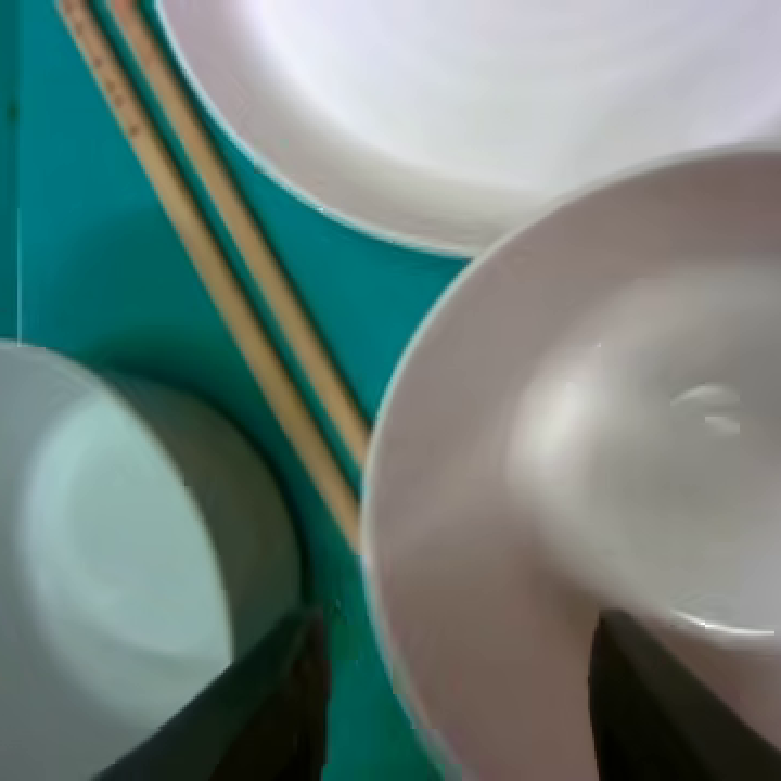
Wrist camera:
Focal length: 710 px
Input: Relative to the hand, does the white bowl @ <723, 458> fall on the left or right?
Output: right
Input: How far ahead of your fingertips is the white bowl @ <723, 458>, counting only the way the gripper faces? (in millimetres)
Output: roughly 50 mm
